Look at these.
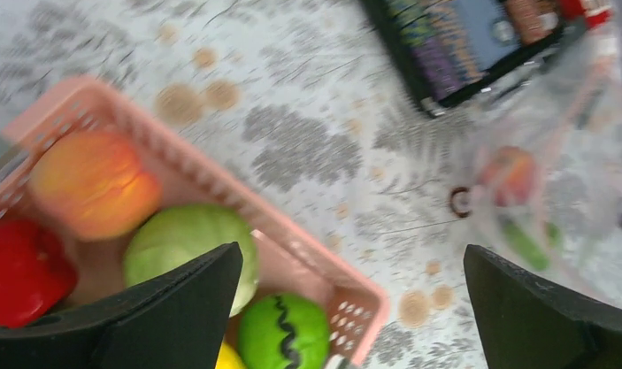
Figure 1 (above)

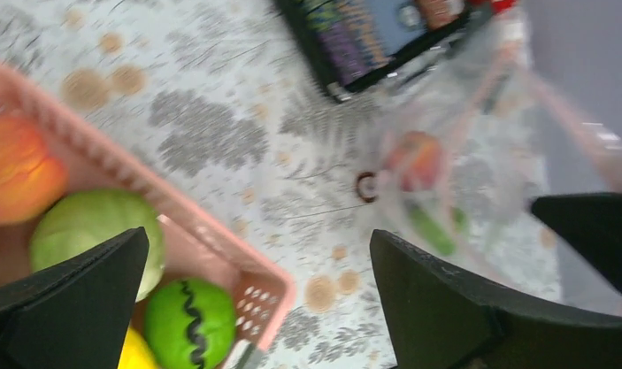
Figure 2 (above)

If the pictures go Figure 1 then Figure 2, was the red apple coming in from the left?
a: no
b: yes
a
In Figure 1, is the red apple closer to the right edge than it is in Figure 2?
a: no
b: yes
b
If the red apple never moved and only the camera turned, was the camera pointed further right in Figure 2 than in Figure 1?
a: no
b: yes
b
